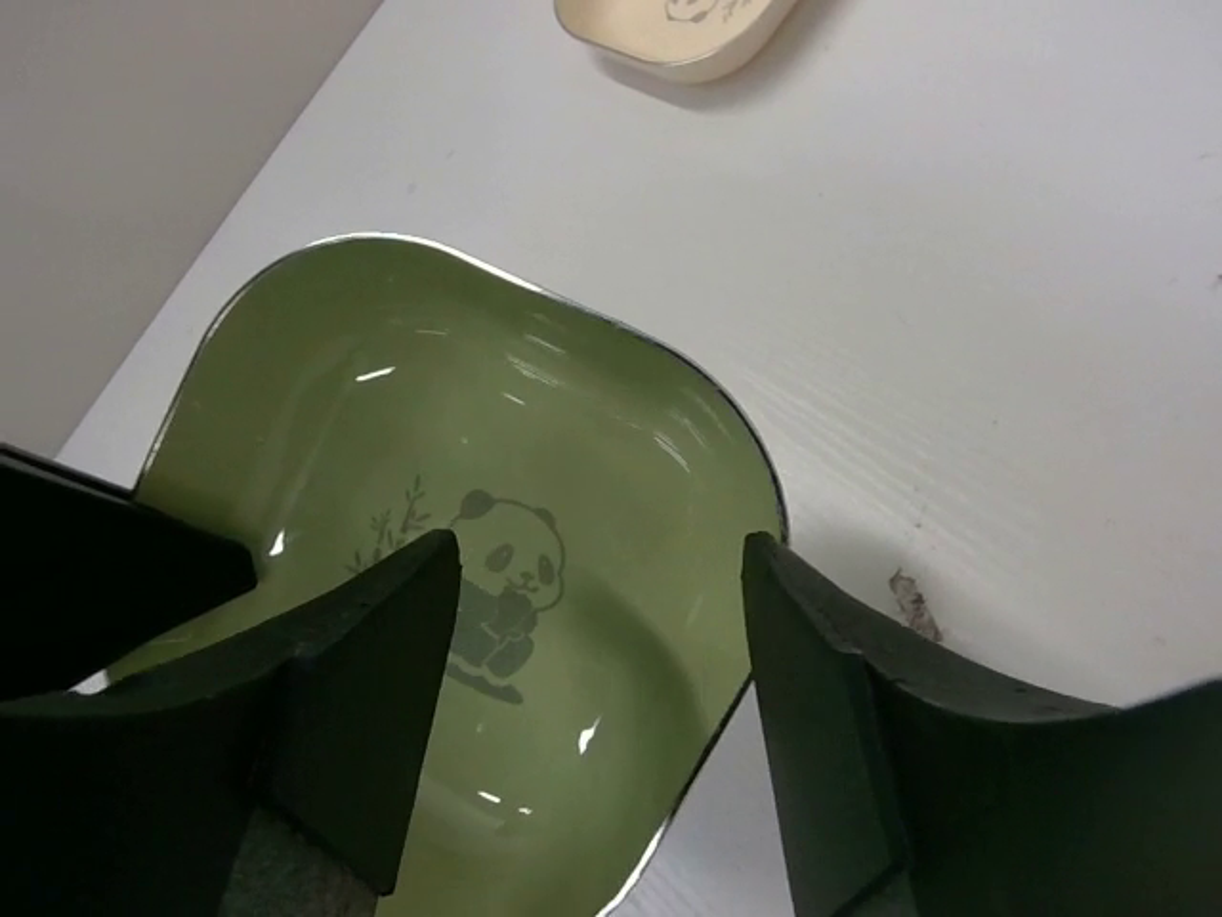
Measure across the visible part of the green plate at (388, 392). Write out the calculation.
True size ≈ 14.6 cm
Opposite edges: (149, 464), (723, 720)
Size in the image = √((723 - 149)² + (720 - 464)²) = 628 px
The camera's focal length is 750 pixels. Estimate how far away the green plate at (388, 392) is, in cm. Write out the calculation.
Distance = focal length · true size / size in the image = 750 · 14.6 / 628 = 17.4 cm
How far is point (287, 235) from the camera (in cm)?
52.0
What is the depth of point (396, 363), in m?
0.190
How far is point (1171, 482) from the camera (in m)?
0.264
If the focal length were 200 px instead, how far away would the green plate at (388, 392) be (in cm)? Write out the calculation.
Distance = focal length · true size / size in the image = 200 · 14.6 / 628 = 4.6 cm
